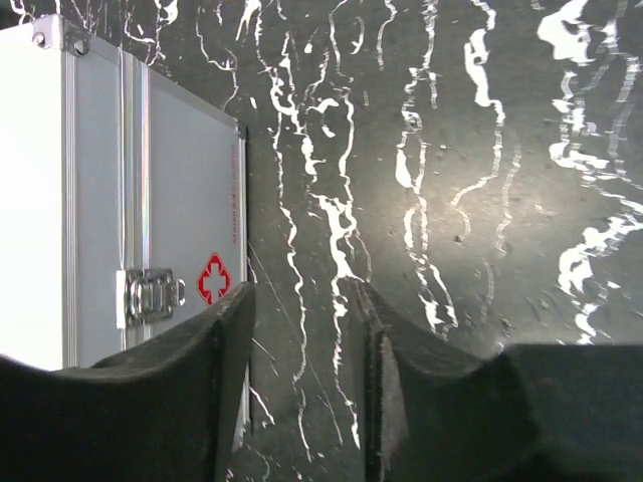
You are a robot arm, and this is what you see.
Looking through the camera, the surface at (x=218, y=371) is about 3 in away.
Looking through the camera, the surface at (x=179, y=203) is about 9 in away.
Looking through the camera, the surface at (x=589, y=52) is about 10 in away.
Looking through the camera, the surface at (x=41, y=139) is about 7 in away.
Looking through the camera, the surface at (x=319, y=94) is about 12 in away.
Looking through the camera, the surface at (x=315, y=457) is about 12 in away.
